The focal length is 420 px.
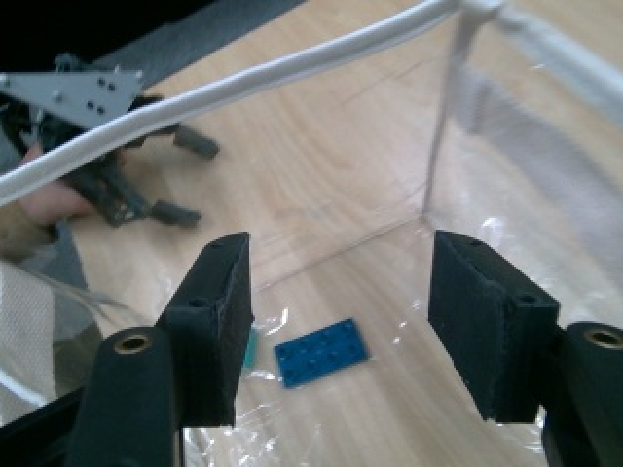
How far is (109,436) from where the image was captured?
49 millimetres

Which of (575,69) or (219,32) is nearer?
(575,69)

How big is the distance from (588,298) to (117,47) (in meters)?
1.472

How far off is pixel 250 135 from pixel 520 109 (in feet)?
0.921

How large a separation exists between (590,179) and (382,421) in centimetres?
20.1

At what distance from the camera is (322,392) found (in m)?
0.303

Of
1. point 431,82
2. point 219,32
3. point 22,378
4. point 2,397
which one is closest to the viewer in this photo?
point 22,378

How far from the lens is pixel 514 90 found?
383 mm

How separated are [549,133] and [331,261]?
0.648ft

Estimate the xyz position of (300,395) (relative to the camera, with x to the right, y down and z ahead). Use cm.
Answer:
(-0.8, 11.7, 30.4)

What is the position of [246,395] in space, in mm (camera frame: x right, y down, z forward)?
(-48, 120, 310)

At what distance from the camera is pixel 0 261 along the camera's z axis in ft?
0.614

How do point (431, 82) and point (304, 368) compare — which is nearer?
point (304, 368)

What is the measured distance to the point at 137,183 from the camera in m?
0.410

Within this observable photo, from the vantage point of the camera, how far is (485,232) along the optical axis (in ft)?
1.092

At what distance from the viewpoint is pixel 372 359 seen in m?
0.307

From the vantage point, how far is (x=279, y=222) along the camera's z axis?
0.366 metres

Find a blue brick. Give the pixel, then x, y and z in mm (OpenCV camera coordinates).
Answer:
(322, 351), at (8, 85, 307)
